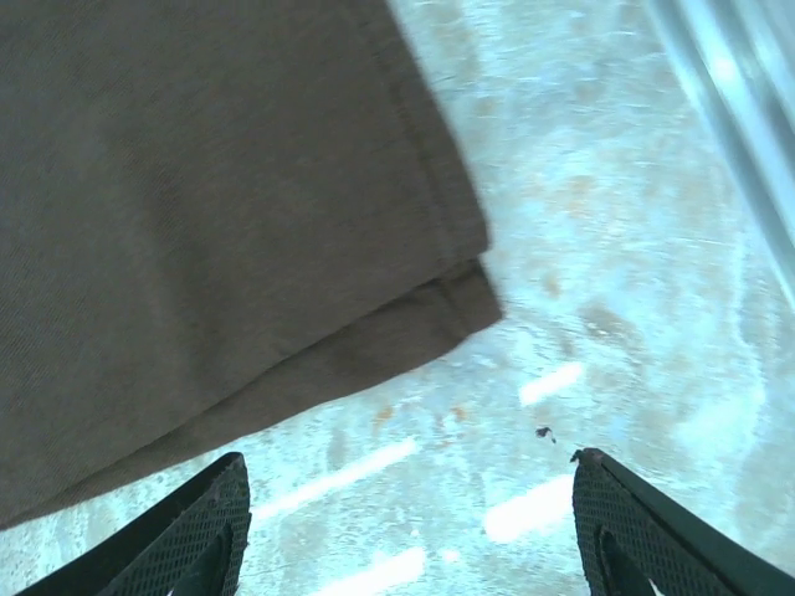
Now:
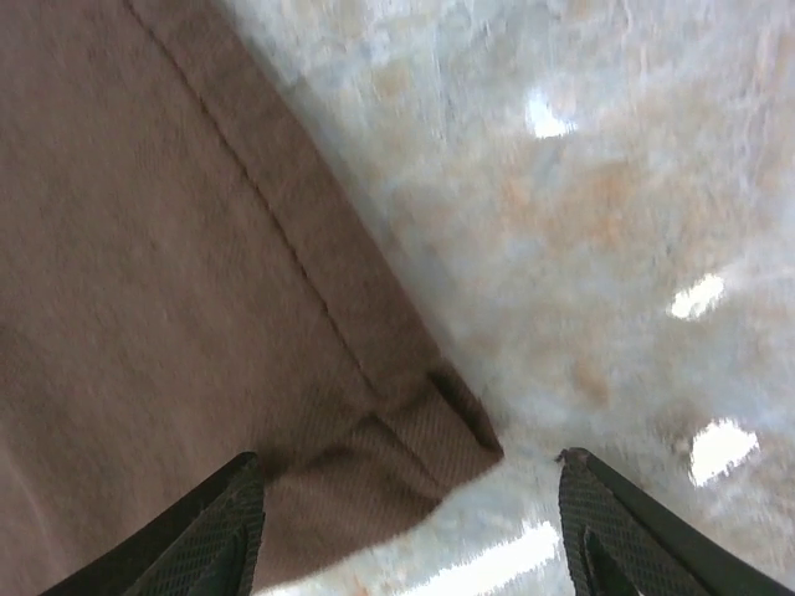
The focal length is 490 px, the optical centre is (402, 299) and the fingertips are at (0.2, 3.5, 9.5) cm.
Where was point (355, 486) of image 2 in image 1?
[415, 323]
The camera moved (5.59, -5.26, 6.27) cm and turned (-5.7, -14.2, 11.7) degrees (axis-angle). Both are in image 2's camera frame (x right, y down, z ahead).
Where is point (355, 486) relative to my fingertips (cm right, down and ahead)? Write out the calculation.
Same point in image 1: (415, 323)
Lens distortion: small
With the camera's turn undone = (415, 323) rotated by (5.7, 14.2, -11.7) degrees = (539, 258)
Shift in y = 258 − 486 = -228 px
Pixels from centre = 258 − 299 = -41 px
Depth = (focal length × move down − pixels from centre × move ahead) / shift = (490 × (-5.26) − (-41) × 6.27) / (-228) = (-2577.4 − (-257.07)) / (-228) = -2320.33 / (-228) = 10.2 cm
Right of the camera = (x − centre x) × depth / focal length = (355 − 402) × 10.2 / 490 = -1.0 cm
Down from the camera = (y − centre y) × depth / focal length = (486 − 299) × 10.2 / 490 = 3.9 cm
Offset = (right, down, depth) − fingertips = (-1.0, 3.9, 10.2) − (0.2, 3.5, 9.5) = (-1.2, 0.4, 0.7) cm
If I closed now, would that point be between the fingertips? yes
